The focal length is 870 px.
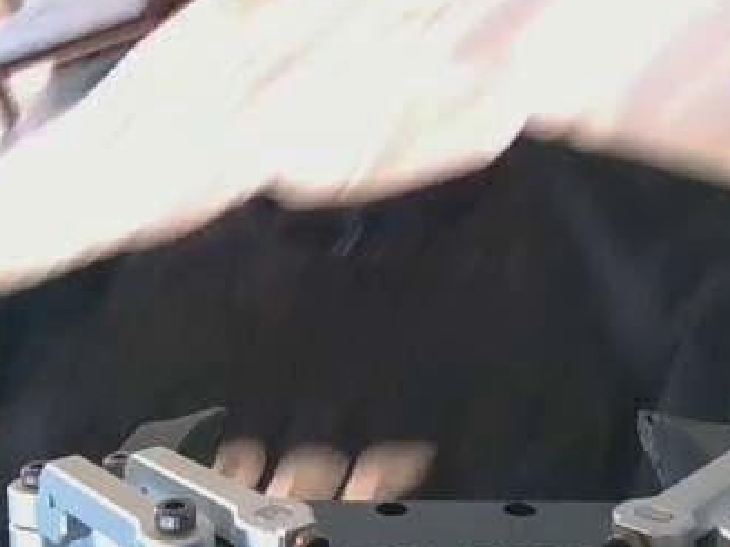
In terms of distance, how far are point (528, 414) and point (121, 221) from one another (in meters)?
0.408

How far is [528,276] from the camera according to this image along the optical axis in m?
0.395

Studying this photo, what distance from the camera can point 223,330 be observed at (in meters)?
0.456

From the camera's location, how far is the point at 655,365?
1.075ft

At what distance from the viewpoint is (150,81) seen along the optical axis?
2.963 ft

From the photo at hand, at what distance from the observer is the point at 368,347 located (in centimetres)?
40.4

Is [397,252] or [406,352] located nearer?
[406,352]

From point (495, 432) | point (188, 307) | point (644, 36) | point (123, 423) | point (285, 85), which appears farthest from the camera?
point (285, 85)

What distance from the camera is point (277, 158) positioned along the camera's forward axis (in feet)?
2.036

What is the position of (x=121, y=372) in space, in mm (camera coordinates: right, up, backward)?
(-127, -51, -463)

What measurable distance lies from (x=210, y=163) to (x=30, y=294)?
0.621ft

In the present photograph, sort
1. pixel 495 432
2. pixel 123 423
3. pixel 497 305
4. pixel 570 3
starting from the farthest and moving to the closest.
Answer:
pixel 570 3
pixel 123 423
pixel 497 305
pixel 495 432

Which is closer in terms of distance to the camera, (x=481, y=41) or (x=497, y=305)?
(x=497, y=305)

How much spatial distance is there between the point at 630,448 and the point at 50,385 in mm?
317

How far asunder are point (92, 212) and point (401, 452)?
43.8 centimetres

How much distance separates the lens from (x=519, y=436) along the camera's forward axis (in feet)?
1.071

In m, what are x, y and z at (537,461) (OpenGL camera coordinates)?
(0.061, -0.067, -0.312)

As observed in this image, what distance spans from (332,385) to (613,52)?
29.3 centimetres

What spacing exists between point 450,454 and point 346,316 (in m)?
0.111

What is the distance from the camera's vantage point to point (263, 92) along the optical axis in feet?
2.453

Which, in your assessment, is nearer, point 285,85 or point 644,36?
point 644,36

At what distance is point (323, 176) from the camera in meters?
0.563

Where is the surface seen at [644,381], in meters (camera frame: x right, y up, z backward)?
(0.104, -0.040, -0.323)
